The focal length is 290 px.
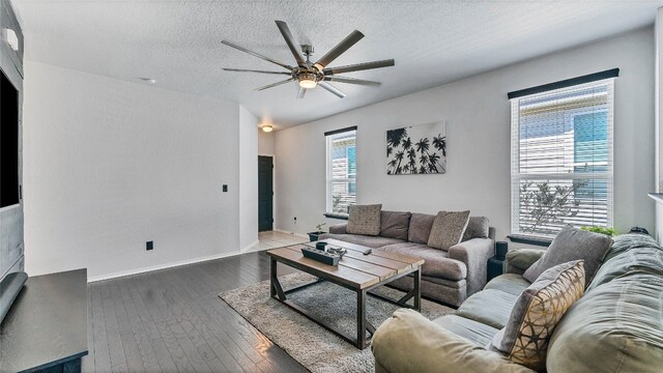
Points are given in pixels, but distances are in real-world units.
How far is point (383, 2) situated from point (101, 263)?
4.40 metres

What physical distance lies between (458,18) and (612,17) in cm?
130

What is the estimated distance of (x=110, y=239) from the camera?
3.78 m

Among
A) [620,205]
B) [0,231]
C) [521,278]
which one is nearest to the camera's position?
[0,231]

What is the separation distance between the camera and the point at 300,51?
2.87m

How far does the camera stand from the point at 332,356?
2018 mm

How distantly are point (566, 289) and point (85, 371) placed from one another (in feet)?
9.11

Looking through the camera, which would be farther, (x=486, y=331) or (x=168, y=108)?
(x=168, y=108)

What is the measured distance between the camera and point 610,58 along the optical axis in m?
2.78

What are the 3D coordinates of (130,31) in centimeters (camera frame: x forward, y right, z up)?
(258, -181, 139)

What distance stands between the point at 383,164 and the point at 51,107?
14.6 ft

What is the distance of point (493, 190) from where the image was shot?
11.8 ft

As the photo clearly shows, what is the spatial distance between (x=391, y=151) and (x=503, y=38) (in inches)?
87.9

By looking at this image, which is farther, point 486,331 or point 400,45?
point 400,45

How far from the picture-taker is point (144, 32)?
2604 mm

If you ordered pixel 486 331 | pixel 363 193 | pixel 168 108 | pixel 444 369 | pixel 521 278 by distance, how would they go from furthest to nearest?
pixel 363 193, pixel 168 108, pixel 521 278, pixel 486 331, pixel 444 369

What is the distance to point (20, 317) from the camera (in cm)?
153

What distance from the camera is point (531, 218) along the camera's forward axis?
3.36 m

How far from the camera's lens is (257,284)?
3449 mm

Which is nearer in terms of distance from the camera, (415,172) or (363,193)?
(415,172)

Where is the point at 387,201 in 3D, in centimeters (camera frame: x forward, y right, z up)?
(482, 95, -25)

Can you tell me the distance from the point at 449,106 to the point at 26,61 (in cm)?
509

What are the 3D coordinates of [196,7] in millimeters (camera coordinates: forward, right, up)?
(2244, -1055, 1394)
